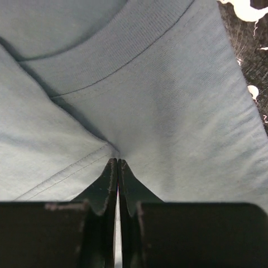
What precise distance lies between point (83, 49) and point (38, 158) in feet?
0.301

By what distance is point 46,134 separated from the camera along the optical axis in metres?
0.144

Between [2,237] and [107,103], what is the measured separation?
0.340ft

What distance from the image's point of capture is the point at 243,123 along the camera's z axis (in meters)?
0.132

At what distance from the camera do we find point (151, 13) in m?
0.098

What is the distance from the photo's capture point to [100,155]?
15.4 cm

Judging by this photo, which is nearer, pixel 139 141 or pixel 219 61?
pixel 219 61

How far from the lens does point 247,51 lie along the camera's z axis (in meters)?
0.110

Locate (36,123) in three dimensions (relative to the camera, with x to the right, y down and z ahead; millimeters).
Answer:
(-64, -7, 139)

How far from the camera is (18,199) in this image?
0.191 meters

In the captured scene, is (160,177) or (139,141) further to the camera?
(160,177)

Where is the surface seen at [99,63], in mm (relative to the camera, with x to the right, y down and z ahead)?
(-18, -37, 113)

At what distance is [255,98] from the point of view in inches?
4.93

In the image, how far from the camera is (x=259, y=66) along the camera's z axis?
0.114m

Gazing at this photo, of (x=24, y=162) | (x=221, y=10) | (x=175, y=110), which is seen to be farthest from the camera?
(x=24, y=162)

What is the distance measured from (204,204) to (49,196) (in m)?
0.177

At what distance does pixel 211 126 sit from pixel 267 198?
3.41 inches
